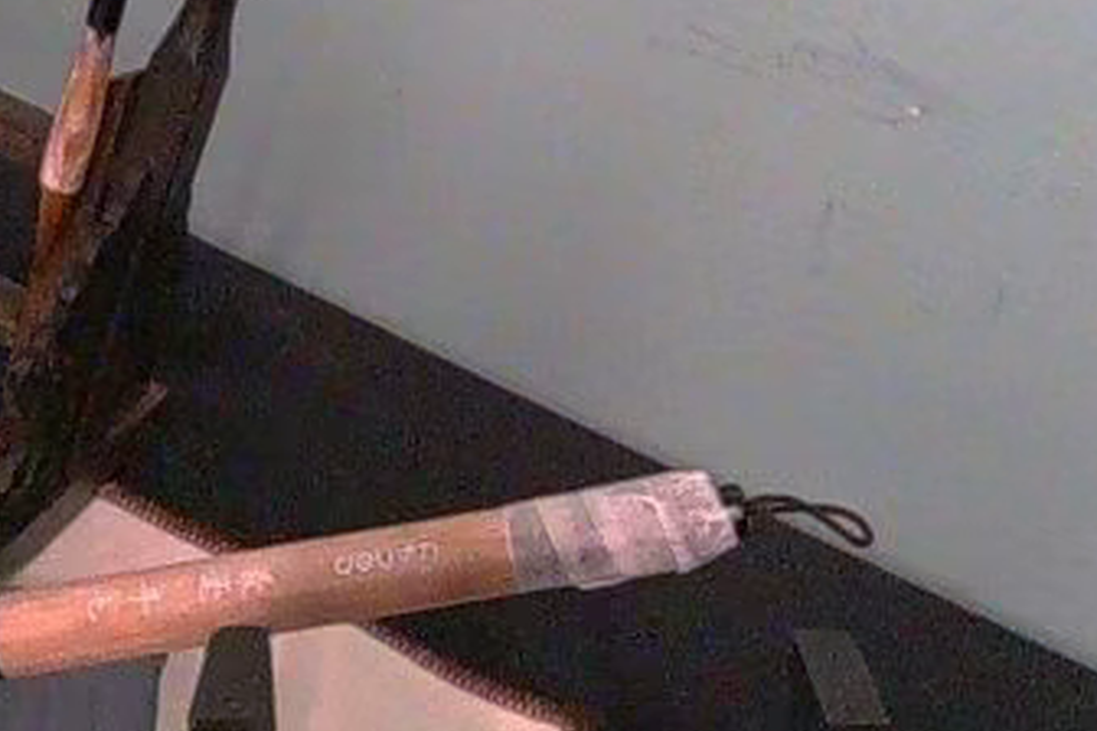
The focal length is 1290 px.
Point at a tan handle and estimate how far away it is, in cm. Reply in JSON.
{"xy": [657, 523], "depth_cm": 18.9}
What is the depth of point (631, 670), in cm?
36.4
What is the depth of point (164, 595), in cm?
19.5
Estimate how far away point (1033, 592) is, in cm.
45.5
